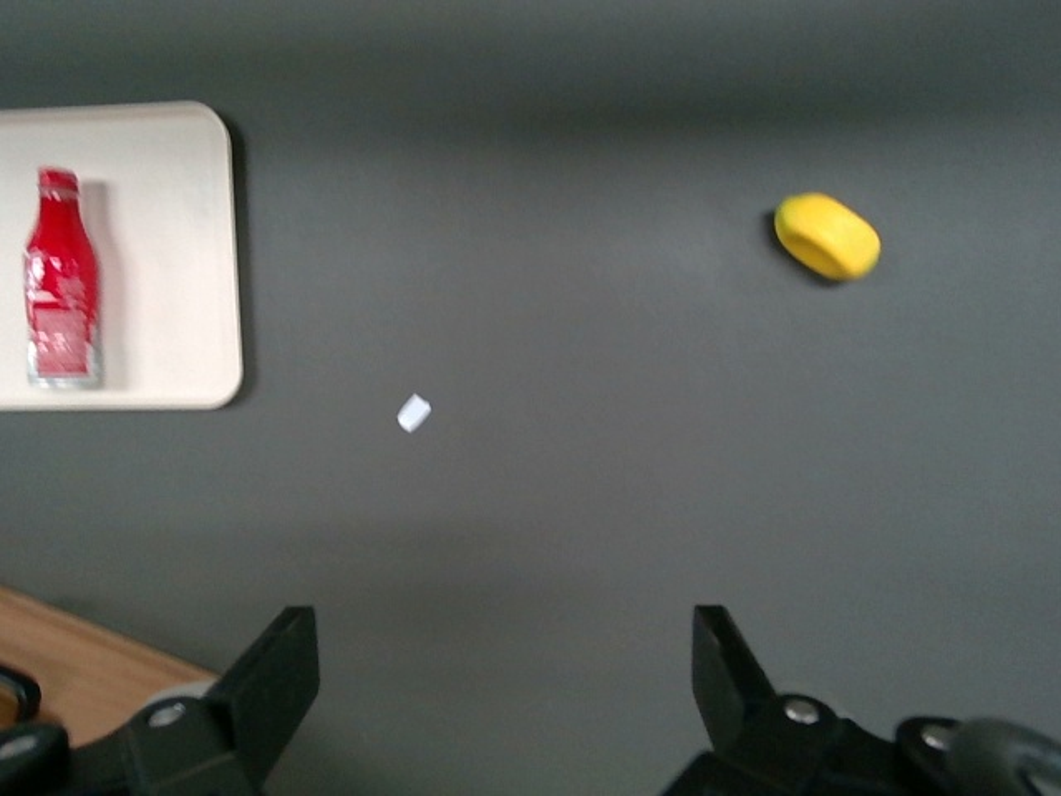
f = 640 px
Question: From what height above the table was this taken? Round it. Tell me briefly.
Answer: The lens's height over the table is 56 cm.

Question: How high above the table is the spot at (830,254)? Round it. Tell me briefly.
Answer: Relative to the table, the height of the spot at (830,254) is 5 cm.

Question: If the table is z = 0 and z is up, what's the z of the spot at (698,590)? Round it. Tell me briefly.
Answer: The spot at (698,590) is 0 cm above the table.

